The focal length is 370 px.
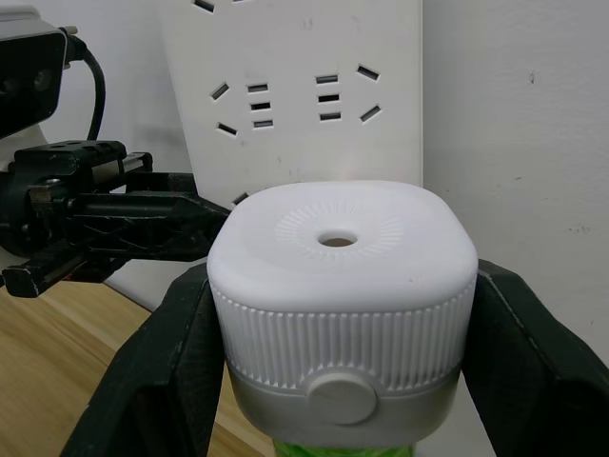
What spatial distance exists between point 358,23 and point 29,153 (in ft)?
0.429

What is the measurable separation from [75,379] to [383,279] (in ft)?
1.265

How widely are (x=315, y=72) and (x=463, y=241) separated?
0.065 m

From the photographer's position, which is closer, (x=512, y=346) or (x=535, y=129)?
(x=512, y=346)

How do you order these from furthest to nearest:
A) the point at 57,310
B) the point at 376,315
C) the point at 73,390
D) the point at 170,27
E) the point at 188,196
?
the point at 57,310, the point at 73,390, the point at 188,196, the point at 170,27, the point at 376,315

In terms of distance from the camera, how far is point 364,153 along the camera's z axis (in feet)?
0.385

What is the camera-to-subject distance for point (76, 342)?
1.254 ft

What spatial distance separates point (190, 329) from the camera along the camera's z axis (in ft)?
0.218

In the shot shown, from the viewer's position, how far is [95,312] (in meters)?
0.417

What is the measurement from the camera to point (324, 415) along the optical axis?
7.2cm

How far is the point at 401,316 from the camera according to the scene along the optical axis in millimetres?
64

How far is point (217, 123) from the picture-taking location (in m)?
0.119

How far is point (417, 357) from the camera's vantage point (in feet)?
0.224

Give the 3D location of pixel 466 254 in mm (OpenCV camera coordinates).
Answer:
(31, 5, 72)

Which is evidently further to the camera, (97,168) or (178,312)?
(97,168)

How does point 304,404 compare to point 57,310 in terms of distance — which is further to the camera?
point 57,310

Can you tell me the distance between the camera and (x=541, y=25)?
0.444 ft

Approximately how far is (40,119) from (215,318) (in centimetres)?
12.7

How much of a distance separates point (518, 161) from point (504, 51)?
47 mm

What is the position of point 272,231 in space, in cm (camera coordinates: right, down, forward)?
(-0.7, 0.1, 8.4)

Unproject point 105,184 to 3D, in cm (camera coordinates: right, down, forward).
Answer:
(-8.5, -1.8, 15.7)

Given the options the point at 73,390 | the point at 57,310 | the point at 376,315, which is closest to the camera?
the point at 376,315

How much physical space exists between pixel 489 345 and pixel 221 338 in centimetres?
5.6
